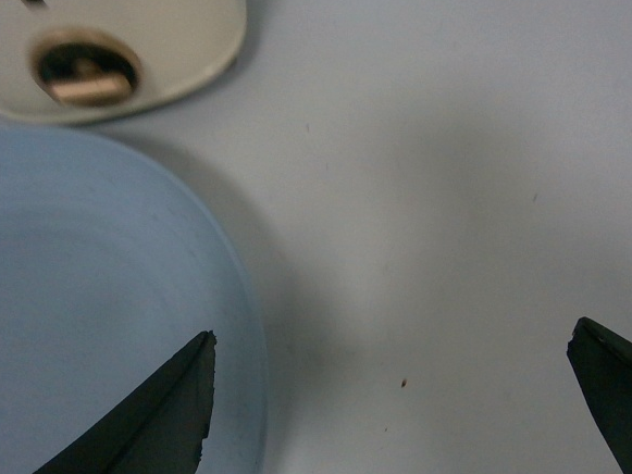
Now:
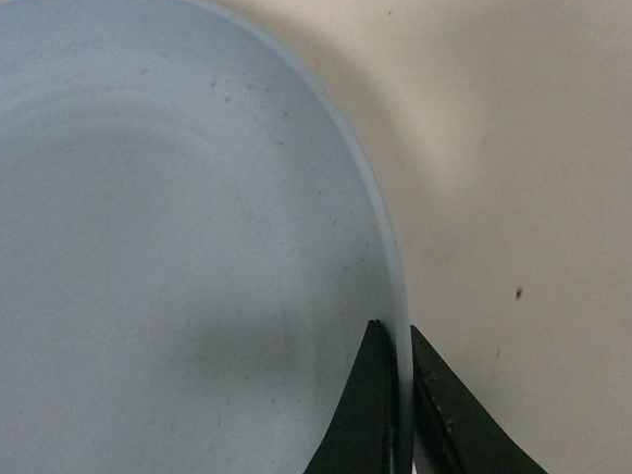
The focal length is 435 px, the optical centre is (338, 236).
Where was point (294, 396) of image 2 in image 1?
[257, 456]
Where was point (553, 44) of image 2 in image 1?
[455, 221]
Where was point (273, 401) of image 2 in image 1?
[242, 459]
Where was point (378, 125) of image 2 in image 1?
[334, 265]
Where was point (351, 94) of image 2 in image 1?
[319, 241]
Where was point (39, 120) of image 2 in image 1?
[92, 236]
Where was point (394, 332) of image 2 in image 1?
on the gripper
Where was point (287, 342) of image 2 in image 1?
[256, 416]
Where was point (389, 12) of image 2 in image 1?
[350, 187]
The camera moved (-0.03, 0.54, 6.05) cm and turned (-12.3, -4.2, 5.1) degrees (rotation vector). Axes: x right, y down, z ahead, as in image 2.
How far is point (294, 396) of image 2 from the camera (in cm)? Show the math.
Match in image 1: (257, 456)
Lens distortion: small
With the camera's turn undone = (257, 456) rotated by (12.3, 4.2, -5.1) degrees = (309, 352)
Parallax in y = 352 - 396 = -44 px
Pixels from centre = 352 - 236 = 116 px
Depth = (focal length * move down - pixels from centre * move ahead) / parallax = (435 * 0.54 - 116 * 6.05) / (-44) = (234.9 - 701.8) / (-44) = -466.9 / (-44) = 10.6 cm
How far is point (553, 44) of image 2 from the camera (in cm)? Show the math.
Match in image 1: (455, 221)
Lens distortion: small
With the camera's turn undone = (455, 221) rotated by (12.3, 4.2, -5.1) degrees = (488, 111)
Parallax in y = 111 - 44 = 67 px
Pixels from centre = 111 - 236 = -125 px
Depth = (focal length * move down - pixels from centre * move ahead) / parallax = (435 * 0.54 - (-125) * 6.05) / 67 = (234.9 - (-756.25)) / 67 = 991.15 / 67 = 14.8 cm
